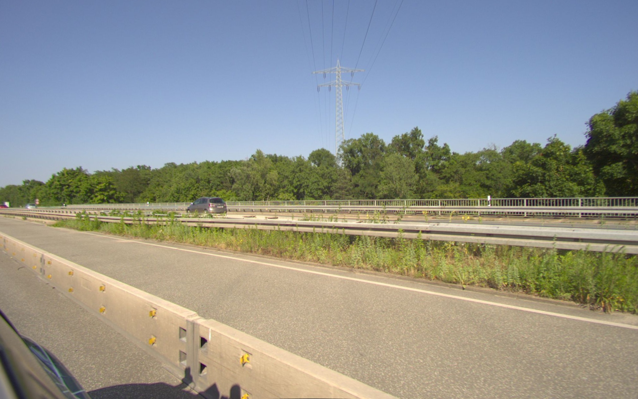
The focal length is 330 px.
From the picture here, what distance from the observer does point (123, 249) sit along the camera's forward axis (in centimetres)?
1169

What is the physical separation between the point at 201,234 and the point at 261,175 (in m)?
57.1

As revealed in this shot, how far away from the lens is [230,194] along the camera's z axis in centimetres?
7182

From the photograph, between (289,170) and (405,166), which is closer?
(405,166)

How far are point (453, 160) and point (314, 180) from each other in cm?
3362

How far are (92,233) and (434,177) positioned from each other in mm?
70753

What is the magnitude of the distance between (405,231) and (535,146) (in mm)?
77683

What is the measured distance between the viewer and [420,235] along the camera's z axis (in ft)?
23.8

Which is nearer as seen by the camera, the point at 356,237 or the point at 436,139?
the point at 356,237

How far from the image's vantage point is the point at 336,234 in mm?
8440

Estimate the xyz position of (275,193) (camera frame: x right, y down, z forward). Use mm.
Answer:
(-8362, -1072, 72070)

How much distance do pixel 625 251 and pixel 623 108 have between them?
1882 cm

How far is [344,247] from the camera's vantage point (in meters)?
8.47

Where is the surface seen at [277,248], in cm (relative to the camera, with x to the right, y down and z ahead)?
(-103, 138, 946)

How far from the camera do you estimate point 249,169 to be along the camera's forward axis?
72.4m

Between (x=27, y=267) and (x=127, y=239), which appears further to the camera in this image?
(x=127, y=239)

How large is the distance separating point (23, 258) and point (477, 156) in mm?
75430

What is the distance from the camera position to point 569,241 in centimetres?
549

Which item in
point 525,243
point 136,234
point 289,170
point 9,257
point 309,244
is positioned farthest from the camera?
point 289,170

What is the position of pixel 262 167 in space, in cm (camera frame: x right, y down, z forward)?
(-1052, -615, 6801)

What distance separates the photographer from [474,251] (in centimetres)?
676

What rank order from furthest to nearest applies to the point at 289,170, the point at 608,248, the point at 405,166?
the point at 289,170 → the point at 405,166 → the point at 608,248

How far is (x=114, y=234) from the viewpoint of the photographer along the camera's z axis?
16191 mm
